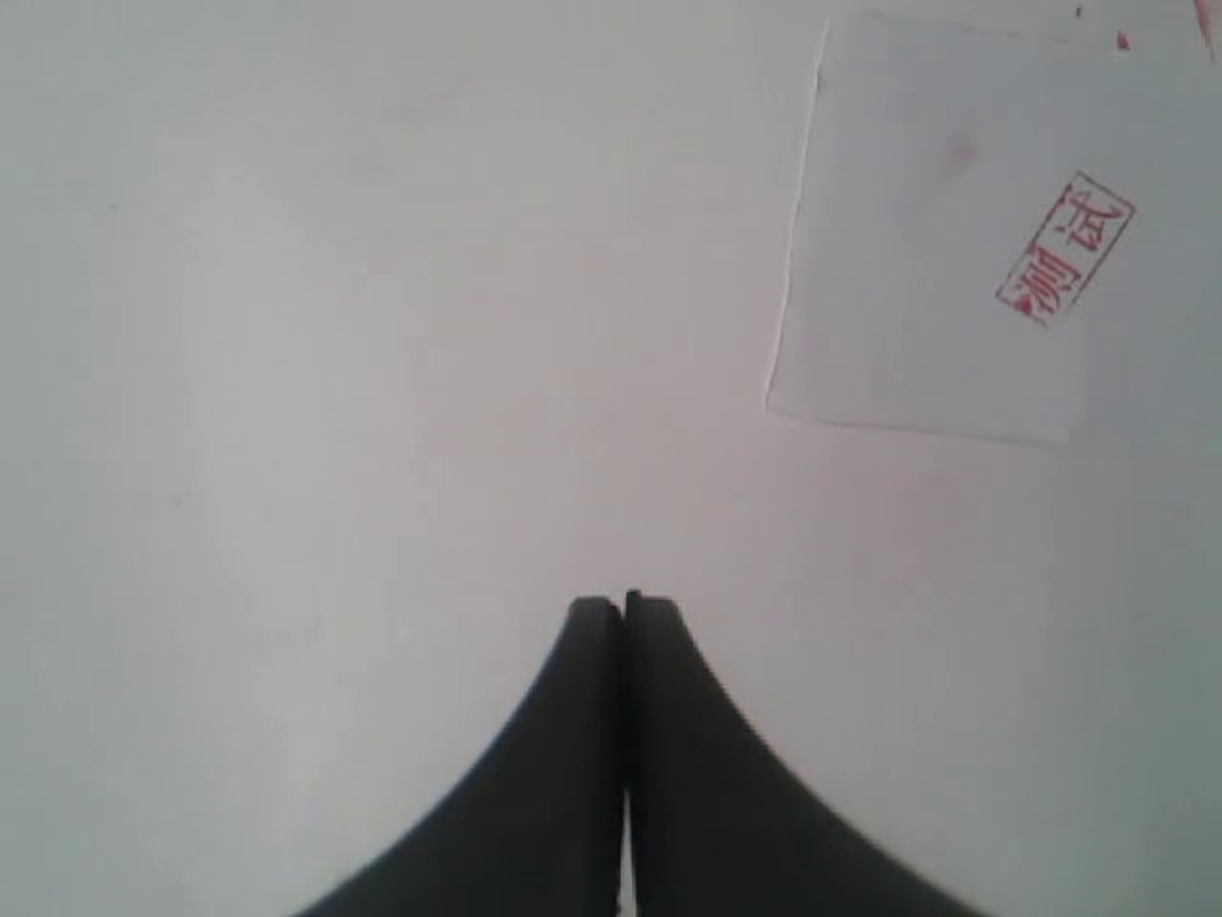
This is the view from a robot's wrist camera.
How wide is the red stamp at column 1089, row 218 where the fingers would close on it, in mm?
19 mm
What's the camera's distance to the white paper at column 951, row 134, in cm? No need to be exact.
25 cm
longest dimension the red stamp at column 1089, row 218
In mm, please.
40 mm
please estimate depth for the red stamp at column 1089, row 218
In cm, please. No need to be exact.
26 cm
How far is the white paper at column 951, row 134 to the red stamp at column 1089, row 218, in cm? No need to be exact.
4 cm
